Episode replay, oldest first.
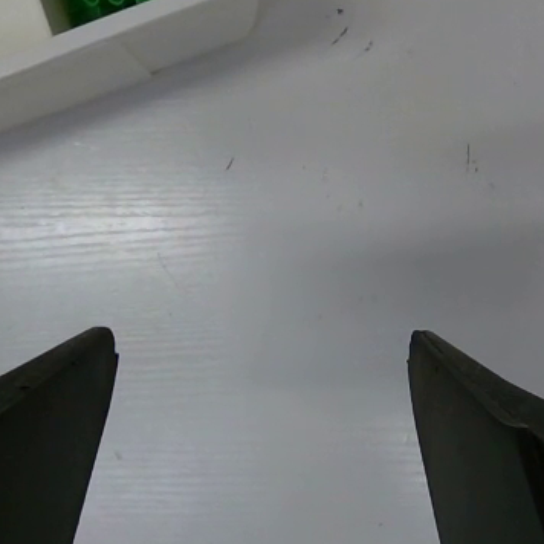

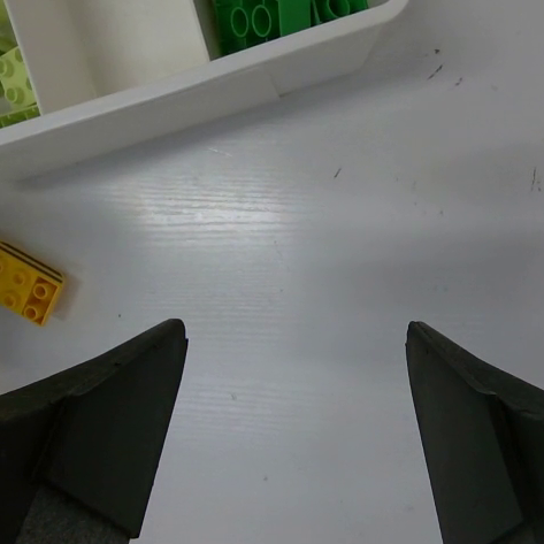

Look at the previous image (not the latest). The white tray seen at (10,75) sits 5.2 inches from the gripper's fingertips.
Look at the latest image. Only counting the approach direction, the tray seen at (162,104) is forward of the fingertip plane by 4.1 inches.
